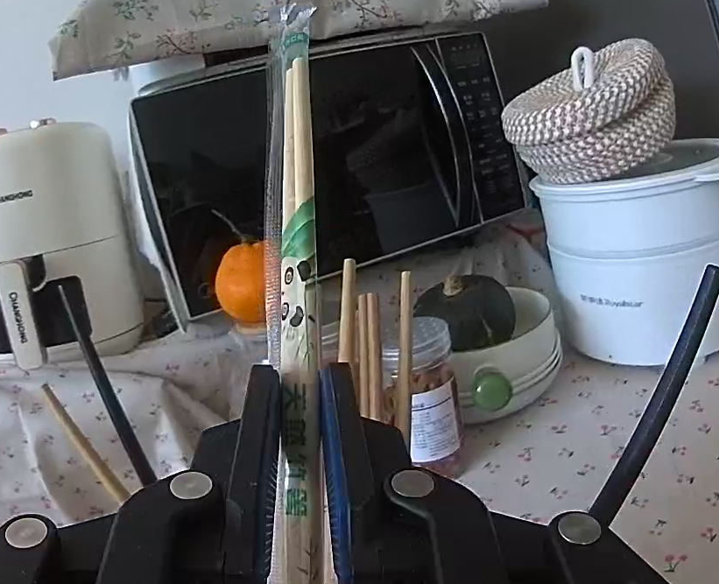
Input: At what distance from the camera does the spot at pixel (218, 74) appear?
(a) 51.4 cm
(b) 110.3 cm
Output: a
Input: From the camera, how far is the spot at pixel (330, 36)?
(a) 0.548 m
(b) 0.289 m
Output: a
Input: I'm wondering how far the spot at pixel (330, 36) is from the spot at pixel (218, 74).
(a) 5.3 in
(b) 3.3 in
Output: a
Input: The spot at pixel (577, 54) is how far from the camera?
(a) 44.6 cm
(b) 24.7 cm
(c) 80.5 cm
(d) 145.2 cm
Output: a
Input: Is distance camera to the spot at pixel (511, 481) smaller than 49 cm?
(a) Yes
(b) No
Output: a
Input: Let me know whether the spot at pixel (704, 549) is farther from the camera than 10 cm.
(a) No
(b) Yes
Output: b
